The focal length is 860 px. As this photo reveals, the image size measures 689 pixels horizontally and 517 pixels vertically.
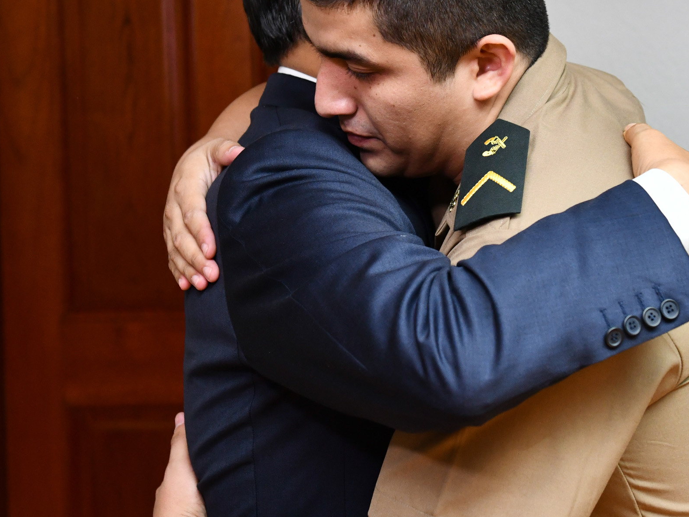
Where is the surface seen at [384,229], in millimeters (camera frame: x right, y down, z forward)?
(34, -24, 723)

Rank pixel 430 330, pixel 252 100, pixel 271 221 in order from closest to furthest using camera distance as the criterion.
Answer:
pixel 430 330 < pixel 271 221 < pixel 252 100

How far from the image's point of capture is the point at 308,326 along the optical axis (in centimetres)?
72

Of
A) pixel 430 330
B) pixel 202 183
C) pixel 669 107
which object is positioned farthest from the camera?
pixel 669 107

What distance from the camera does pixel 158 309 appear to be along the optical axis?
2.26m

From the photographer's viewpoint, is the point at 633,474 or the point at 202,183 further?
the point at 202,183

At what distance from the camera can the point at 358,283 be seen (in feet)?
2.22

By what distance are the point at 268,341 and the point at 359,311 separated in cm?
14

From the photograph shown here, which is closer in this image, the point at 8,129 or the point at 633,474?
the point at 633,474

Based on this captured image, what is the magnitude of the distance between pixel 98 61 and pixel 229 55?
0.34m

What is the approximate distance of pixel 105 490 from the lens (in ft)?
7.66

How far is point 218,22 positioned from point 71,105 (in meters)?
0.43

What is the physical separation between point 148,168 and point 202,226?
4.08ft

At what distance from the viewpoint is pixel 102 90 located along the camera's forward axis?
2.24 meters

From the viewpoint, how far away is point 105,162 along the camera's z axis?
7.41 ft

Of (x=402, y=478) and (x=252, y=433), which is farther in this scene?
(x=252, y=433)

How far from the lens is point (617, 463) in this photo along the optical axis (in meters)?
0.77

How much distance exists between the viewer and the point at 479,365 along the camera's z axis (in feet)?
2.03

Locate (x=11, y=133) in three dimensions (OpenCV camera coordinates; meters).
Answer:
(-0.84, -0.32, 2.31)

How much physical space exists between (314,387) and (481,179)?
0.78ft

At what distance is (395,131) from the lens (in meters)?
0.89

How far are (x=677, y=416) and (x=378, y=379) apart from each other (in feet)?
1.01

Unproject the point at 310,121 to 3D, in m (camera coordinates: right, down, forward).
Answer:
(-0.04, -0.15, 0.93)
